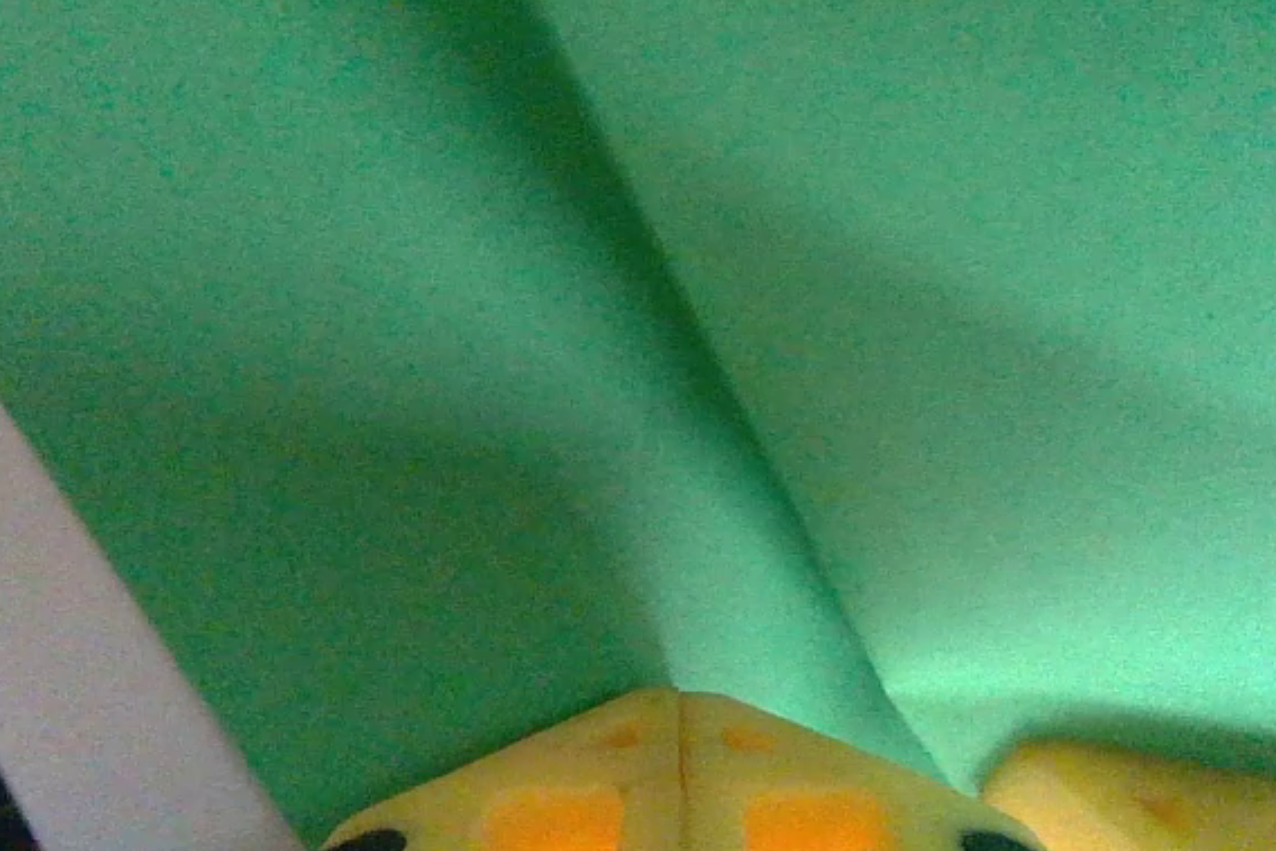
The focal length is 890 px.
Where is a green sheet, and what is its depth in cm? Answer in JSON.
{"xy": [304, 275], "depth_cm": 6.3}
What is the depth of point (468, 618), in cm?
7.5
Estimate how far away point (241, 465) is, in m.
0.06
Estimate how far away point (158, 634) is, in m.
0.06
